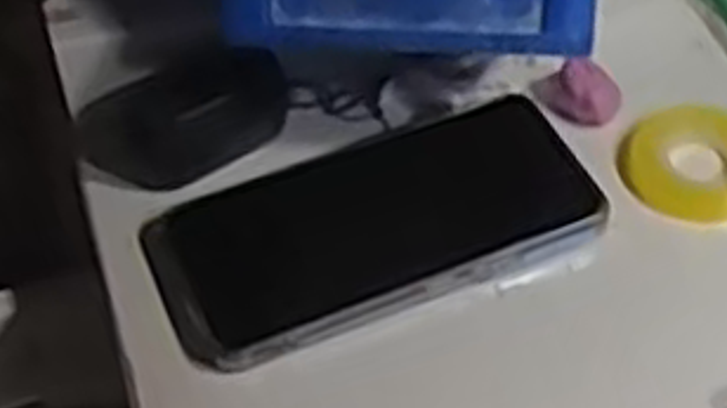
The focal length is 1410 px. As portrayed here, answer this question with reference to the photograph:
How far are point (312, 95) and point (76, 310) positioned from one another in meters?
0.128

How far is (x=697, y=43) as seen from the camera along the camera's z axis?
0.558 m

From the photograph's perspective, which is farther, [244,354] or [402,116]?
[402,116]

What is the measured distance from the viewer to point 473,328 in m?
0.483

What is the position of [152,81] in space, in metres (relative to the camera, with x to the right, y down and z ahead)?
(-0.077, -0.045, 0.522)

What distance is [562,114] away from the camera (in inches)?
21.39

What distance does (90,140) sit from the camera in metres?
0.523

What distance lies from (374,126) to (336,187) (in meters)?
0.041

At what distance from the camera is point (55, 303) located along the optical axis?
0.567 m

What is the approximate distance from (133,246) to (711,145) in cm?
21.3

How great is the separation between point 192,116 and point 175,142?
12 mm

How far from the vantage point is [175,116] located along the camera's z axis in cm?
50.3

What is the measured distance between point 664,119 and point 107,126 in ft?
0.678

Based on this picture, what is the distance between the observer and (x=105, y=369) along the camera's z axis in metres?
0.573

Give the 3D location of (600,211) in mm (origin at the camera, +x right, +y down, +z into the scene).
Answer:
(83, 2, 492)

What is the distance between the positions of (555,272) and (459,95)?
0.082 meters

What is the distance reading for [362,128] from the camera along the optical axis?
53.5 cm

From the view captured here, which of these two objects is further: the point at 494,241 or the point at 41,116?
the point at 41,116

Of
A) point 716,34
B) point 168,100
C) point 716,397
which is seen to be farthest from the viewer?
point 716,34

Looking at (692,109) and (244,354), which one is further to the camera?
(692,109)

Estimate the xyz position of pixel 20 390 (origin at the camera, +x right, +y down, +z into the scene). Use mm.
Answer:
(-137, 75, 574)

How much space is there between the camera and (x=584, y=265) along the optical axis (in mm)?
486

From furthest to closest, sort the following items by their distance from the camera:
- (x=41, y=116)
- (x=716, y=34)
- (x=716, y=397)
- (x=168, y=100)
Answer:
1. (x=41, y=116)
2. (x=716, y=34)
3. (x=168, y=100)
4. (x=716, y=397)
